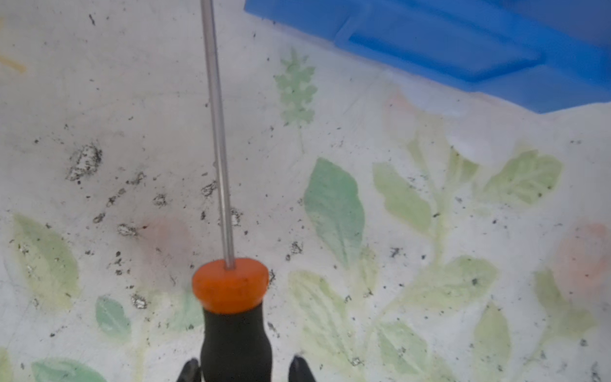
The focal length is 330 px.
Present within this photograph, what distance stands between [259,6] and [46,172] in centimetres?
11.5

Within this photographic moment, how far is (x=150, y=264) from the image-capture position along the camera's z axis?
14.6cm

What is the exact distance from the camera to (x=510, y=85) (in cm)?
16.0

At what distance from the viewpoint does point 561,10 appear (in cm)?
17.4

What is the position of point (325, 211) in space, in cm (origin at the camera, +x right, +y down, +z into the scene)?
(0.9, 1.0, 17.5)

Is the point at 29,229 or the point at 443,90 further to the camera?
the point at 443,90

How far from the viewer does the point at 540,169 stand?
219 millimetres

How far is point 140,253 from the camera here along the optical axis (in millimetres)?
144

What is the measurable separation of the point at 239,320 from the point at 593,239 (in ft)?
0.784

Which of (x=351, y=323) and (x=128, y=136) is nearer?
(x=128, y=136)

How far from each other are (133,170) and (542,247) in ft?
0.769

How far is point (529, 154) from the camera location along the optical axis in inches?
8.53

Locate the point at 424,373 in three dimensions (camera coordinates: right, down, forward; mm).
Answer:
(64, 95, 195)

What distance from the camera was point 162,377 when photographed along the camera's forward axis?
14.8cm

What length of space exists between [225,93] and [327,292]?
4.27 inches

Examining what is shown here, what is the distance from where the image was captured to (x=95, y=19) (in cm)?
13.7

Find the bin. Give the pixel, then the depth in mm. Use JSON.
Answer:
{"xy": [498, 13], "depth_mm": 135}

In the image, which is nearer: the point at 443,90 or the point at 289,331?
the point at 289,331
